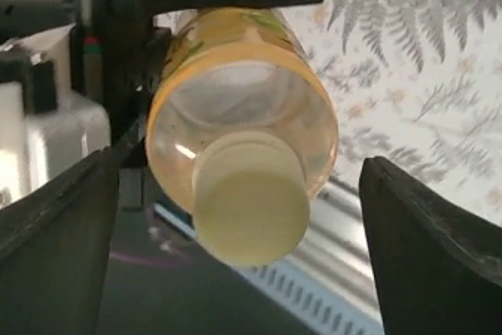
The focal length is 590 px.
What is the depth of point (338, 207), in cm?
51.5
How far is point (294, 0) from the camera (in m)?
0.276
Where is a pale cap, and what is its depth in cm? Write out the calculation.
Position in the image: (246, 200)
Edges: (250, 131), (250, 267)
Span in the image = 267 - 131 = 136 px
Physical span ~ 3.4 cm
Depth = focal length * physical span / span in the image = 590 * 3.4 / 136 = 14.8 cm
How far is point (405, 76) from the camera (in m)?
0.478
